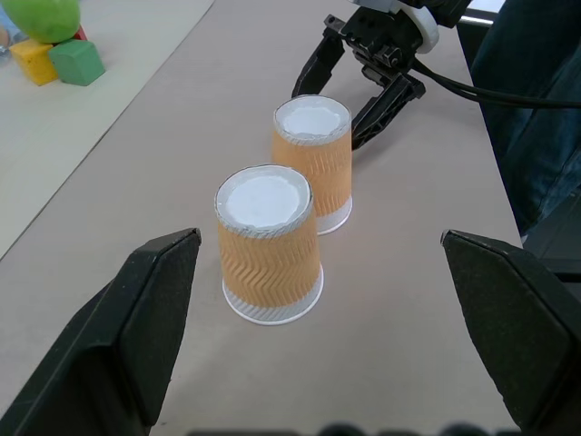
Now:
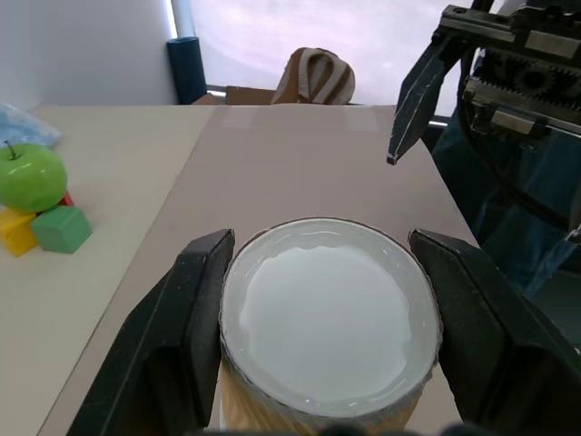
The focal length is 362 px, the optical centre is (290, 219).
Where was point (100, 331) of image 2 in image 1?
[104, 143]
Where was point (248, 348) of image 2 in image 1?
moved
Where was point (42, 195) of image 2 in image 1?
[56, 24]
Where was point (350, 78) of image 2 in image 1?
out of view
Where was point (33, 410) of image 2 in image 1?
[45, 190]
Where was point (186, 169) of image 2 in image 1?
[202, 24]
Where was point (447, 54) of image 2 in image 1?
moved
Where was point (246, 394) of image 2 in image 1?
on the gripper
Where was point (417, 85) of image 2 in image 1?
moved
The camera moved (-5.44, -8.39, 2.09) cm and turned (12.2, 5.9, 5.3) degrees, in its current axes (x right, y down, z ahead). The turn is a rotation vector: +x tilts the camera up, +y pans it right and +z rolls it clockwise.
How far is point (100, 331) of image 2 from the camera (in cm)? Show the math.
Same point in image 1: (104, 143)
Lens distortion: small
With the camera's turn undone = (104, 143) rotated by (-12.2, -5.9, -5.3) degrees = (55, 239)
Disparity in y = 239 - 331 = -92 px
Pixels from centre = 239 - 219 = 20 px
Depth = (focal length × move down - pixels from centre × move ahead) / disparity = (362 × (-8.39) - 20 × 2.09) / (-92) = (-3037.18 - 41.8) / (-92) = -3078.98 / (-92) = 33.5 cm
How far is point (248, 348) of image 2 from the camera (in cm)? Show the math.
Same point in image 1: it moved, so can't triangulate
Depth ≈ 7.3 cm
